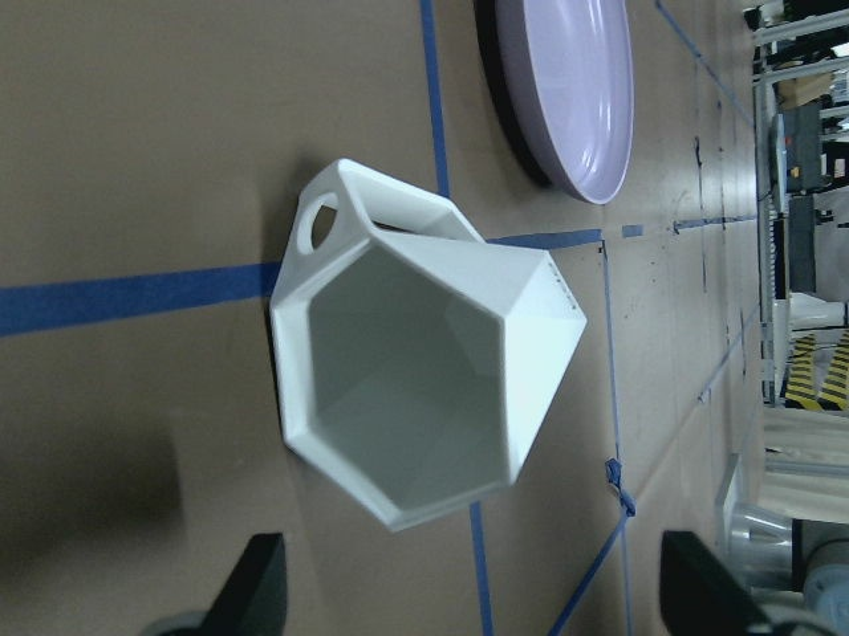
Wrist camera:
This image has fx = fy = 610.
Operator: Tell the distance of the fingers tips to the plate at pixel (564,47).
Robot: 34.2 centimetres
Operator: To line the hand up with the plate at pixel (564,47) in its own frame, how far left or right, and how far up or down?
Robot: 7.6 centimetres right; 20.9 centimetres up
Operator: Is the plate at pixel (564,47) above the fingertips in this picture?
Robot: yes
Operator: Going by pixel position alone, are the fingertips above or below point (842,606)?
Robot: above
